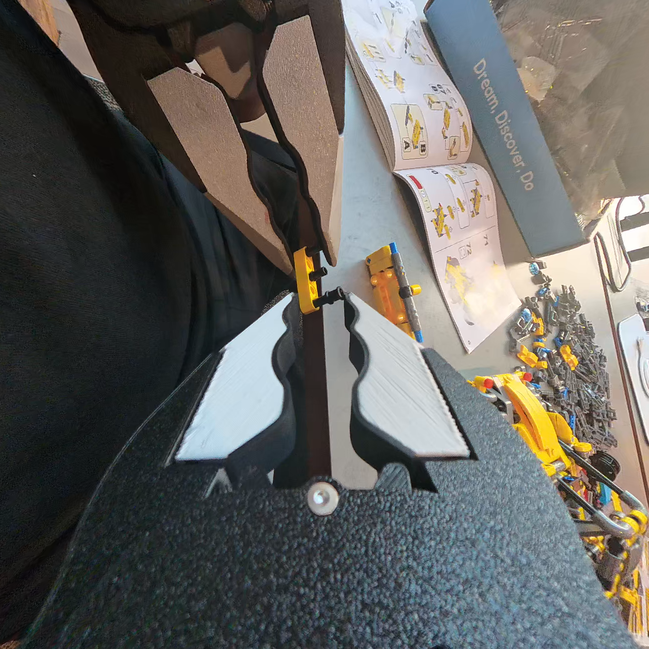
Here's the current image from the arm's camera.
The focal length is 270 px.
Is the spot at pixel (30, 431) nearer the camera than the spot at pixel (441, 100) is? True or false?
true

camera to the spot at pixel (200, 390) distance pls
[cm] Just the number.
7.9

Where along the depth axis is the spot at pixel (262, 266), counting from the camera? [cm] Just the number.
29.5

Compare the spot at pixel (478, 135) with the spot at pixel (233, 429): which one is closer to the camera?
spot at pixel (233, 429)

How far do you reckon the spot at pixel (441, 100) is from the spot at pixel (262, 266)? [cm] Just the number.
24.5

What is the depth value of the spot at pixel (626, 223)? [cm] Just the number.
154.4

